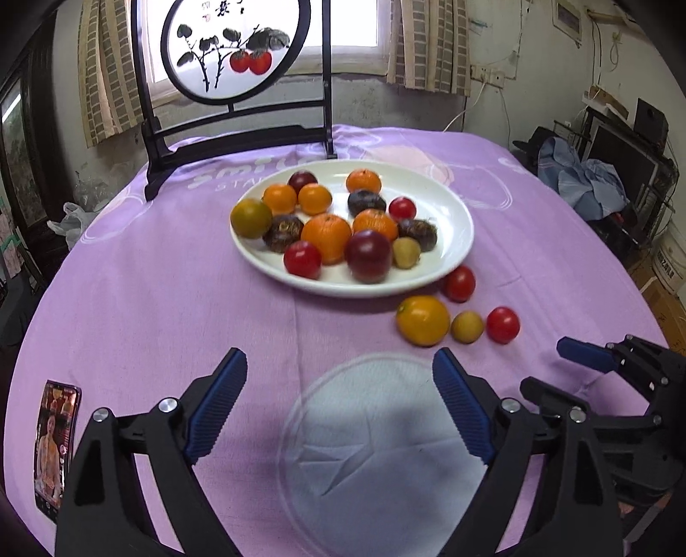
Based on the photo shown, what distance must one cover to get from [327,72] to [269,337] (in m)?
0.421

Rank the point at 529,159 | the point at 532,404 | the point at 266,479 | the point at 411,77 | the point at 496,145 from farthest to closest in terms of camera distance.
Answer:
1. the point at 529,159
2. the point at 411,77
3. the point at 496,145
4. the point at 532,404
5. the point at 266,479

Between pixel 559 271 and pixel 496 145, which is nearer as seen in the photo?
pixel 559 271

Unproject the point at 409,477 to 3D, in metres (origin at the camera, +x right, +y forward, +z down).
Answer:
(0.044, 0.127, 0.121)

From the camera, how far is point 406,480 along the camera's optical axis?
0.125 m

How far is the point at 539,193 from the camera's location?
36.7 cm

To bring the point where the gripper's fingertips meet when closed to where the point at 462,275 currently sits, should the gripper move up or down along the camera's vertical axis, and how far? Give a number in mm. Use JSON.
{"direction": "up", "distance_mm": 41}

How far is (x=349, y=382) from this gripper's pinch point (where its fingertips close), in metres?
0.056

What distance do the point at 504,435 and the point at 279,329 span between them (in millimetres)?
173

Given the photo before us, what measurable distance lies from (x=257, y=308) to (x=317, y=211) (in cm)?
13.4

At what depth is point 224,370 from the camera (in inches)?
3.67

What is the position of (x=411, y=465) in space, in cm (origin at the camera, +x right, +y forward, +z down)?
(4.6, 13.2, 11.5)

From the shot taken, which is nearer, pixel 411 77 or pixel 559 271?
pixel 559 271

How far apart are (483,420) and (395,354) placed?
0.121m

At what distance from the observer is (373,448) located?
14.1 cm

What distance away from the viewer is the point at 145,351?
0.592 feet

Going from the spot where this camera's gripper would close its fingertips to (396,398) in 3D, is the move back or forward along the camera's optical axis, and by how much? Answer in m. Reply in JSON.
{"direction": "forward", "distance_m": 0.034}

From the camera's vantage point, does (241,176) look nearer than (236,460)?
No

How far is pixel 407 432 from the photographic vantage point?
0.485 feet

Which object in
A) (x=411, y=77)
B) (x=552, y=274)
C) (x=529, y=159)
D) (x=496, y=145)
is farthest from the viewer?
(x=529, y=159)

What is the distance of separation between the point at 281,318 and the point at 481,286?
191 millimetres

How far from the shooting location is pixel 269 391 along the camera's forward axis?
16.8 centimetres

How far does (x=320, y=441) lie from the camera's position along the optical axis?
146 mm

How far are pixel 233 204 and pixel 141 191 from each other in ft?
0.870

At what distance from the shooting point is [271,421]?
153 mm

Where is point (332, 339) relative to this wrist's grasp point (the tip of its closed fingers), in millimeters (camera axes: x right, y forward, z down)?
(-5, 66, 9)

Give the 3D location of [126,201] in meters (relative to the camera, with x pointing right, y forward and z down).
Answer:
(-0.405, 0.363, -0.155)
